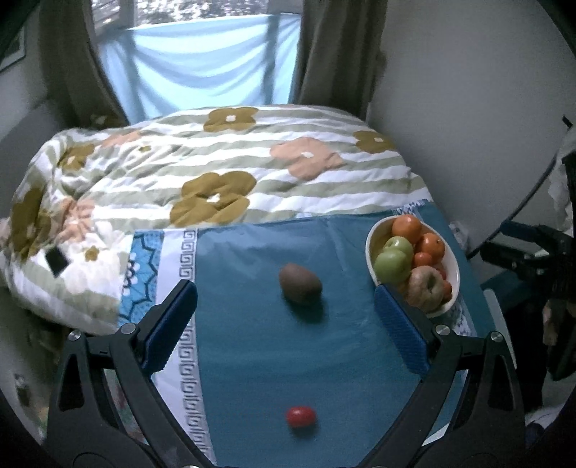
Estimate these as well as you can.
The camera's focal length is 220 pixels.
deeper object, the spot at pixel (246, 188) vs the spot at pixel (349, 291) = the spot at pixel (246, 188)
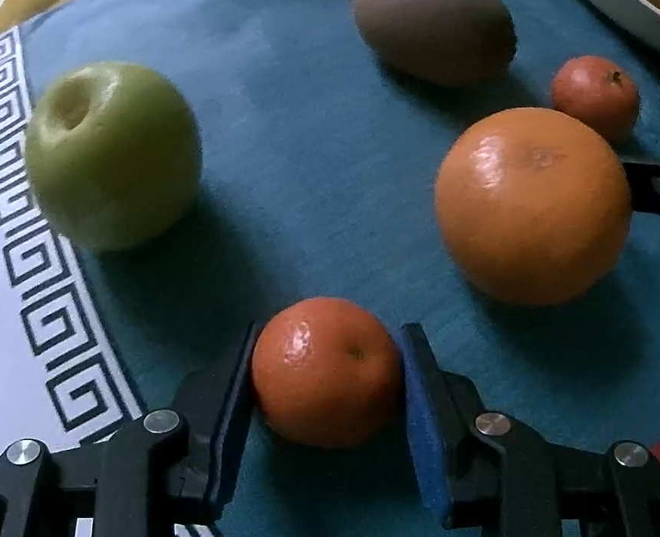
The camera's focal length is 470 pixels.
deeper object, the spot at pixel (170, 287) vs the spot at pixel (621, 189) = the spot at pixel (170, 287)
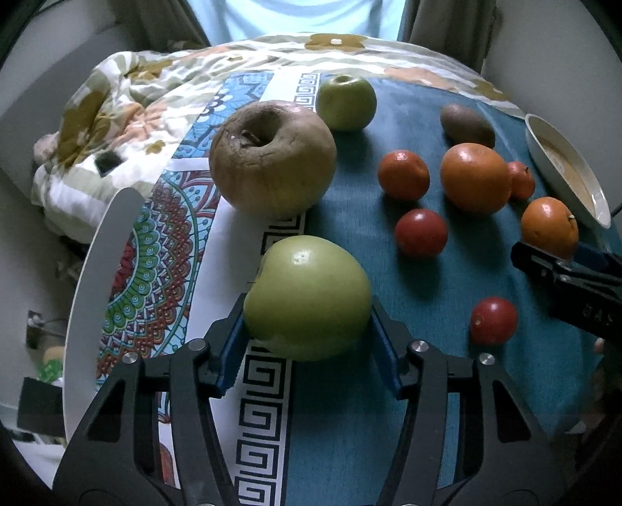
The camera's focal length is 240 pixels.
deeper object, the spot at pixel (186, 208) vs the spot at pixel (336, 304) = the spot at pixel (186, 208)
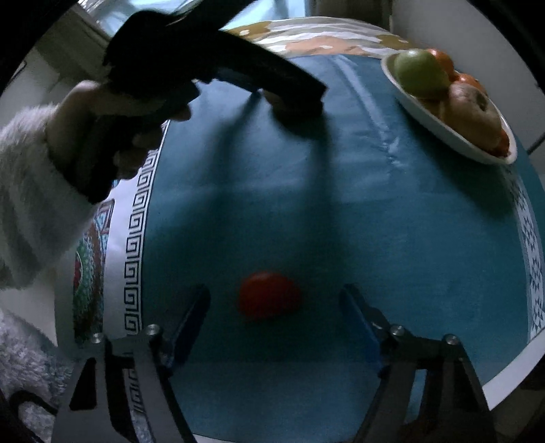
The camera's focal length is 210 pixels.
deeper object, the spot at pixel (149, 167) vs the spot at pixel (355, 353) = the spot at pixel (149, 167)
